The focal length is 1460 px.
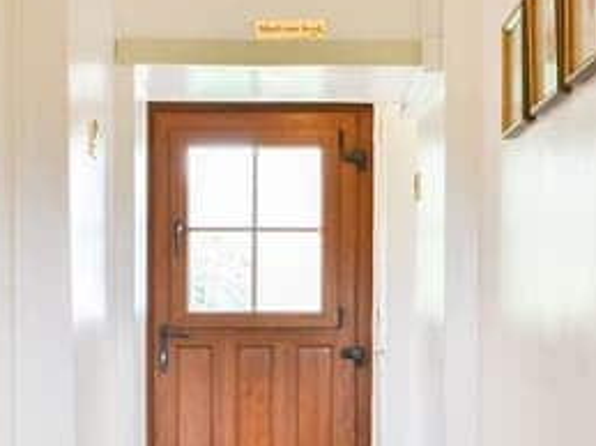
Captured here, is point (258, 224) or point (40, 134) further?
point (258, 224)

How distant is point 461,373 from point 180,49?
1.14m

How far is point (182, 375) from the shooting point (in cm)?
599

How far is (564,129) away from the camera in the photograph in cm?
263

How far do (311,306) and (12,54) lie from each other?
3.07 metres

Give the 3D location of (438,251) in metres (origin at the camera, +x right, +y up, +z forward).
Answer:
(0.38, -0.08, 3.96)

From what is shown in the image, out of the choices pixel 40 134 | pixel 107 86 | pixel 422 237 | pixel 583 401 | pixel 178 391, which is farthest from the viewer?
pixel 178 391

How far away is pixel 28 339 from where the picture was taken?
3047 mm

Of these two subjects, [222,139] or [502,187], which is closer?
[502,187]

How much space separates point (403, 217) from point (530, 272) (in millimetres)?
2586

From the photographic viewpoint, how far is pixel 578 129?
251cm

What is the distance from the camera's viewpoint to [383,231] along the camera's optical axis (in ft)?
18.8

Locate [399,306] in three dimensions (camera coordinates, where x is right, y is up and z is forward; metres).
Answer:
(0.38, -0.32, 5.50)

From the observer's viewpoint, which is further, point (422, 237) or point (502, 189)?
point (422, 237)

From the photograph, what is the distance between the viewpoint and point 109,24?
3.84 m

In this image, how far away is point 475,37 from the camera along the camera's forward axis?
3699mm

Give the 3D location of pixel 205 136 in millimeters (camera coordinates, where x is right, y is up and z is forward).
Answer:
(-376, 350, 6013)

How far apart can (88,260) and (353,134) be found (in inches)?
109

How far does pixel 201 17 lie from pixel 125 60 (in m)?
0.24

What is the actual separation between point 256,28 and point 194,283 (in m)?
2.23

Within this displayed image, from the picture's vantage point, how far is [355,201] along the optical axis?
19.6 ft

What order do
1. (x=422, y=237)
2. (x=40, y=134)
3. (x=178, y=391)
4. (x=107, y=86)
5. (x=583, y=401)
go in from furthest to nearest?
(x=178, y=391) > (x=422, y=237) > (x=107, y=86) > (x=40, y=134) > (x=583, y=401)

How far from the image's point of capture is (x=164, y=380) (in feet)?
19.6
